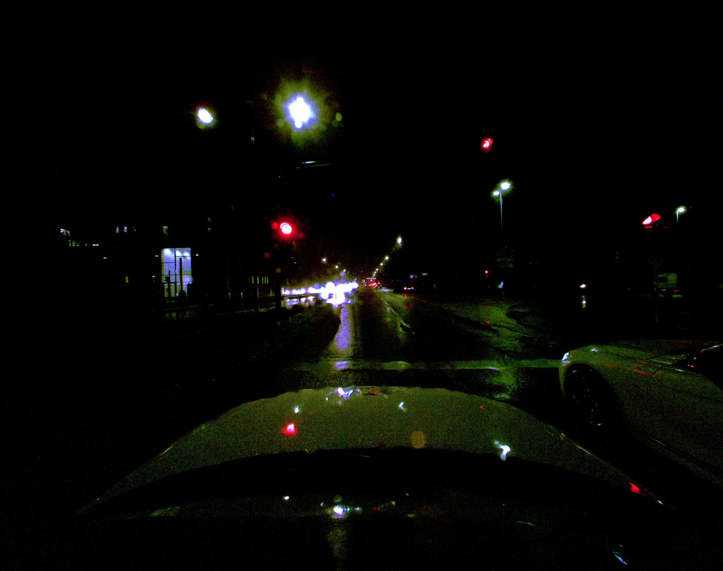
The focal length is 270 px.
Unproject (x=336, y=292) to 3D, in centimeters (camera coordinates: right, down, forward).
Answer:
(-503, 147, 4525)

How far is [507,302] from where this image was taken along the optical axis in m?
18.3

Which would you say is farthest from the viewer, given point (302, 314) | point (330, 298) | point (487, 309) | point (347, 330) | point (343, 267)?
point (343, 267)

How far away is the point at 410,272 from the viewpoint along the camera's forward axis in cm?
5291

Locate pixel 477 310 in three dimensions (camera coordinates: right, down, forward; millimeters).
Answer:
(5962, 1422, 14571)

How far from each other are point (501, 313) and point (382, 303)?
9.52m

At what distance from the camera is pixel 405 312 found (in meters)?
14.4

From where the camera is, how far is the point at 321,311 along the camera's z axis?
13350 mm

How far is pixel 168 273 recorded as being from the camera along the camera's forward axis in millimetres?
27187

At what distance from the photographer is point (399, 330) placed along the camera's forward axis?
29.3 feet

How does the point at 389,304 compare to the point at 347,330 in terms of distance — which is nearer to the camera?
the point at 347,330

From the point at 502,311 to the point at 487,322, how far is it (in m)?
4.61

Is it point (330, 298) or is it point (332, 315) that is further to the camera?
point (330, 298)

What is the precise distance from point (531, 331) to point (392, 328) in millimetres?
4338

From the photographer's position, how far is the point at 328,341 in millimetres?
7538

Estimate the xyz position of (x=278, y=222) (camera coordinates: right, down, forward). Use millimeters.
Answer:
(-2890, -1967, 8840)

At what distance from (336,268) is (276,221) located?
110 ft

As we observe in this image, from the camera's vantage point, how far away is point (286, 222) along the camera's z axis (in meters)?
8.81

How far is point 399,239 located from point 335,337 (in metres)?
47.3

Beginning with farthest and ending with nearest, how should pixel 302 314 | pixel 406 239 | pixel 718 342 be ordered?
pixel 406 239 > pixel 302 314 > pixel 718 342

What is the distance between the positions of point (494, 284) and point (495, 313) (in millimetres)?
37697

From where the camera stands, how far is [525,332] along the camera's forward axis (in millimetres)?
8201

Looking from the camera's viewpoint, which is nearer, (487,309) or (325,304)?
(487,309)
